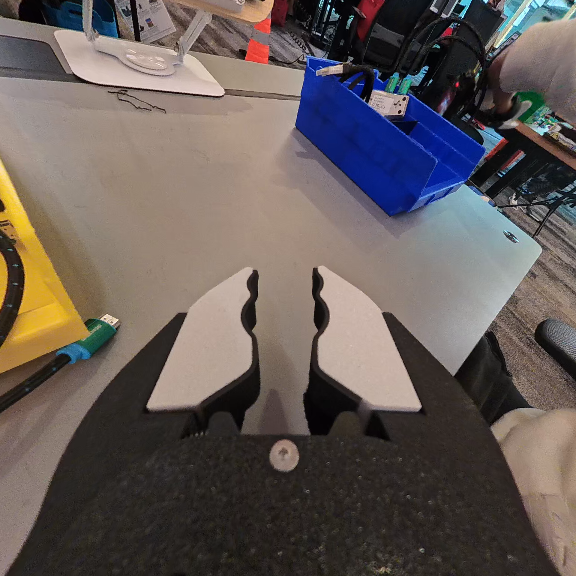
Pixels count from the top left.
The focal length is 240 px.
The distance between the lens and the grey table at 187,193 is 28.4 centimetres.
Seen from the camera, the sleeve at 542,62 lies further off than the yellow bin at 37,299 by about 22.1 centimetres.
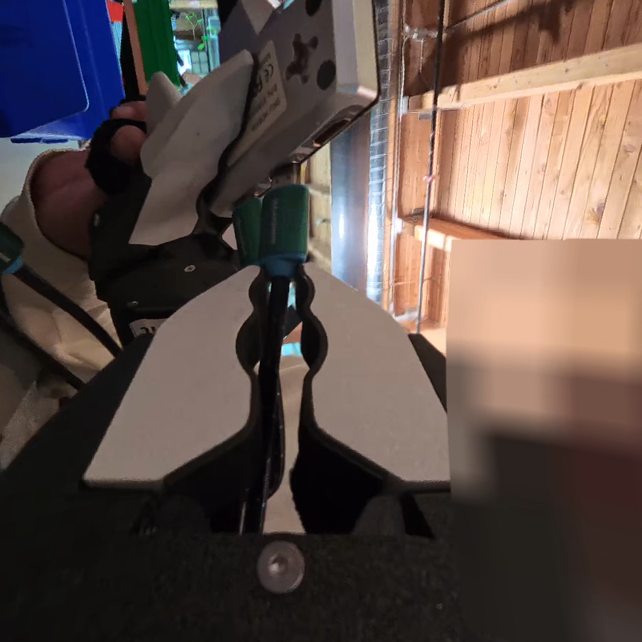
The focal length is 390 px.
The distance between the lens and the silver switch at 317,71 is 10.7 centimetres.
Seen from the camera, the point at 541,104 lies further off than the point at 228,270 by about 275.5 centimetres.
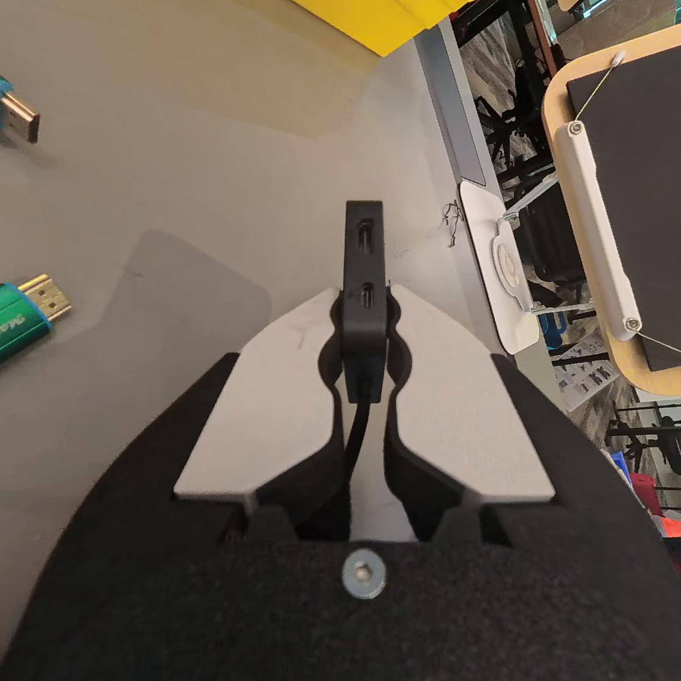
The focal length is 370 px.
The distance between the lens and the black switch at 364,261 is 11.3 centimetres.
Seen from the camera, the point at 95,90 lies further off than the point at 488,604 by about 11.2 centimetres.
